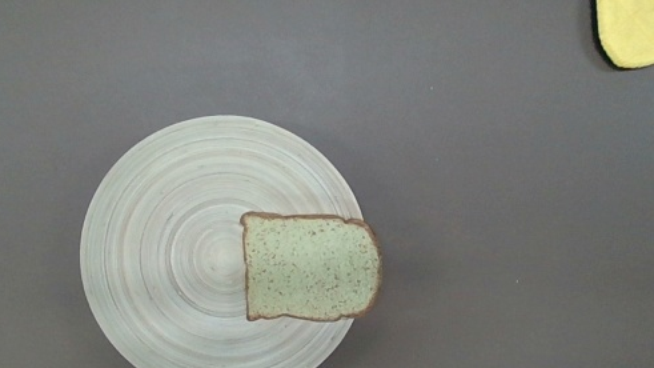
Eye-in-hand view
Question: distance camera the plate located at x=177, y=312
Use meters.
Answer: About 0.569 m from the camera.

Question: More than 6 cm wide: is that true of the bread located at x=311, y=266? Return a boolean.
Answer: true

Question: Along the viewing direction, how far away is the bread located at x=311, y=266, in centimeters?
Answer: 52.9 cm.

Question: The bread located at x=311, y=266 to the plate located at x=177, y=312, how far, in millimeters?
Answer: My estimate is 159 mm.

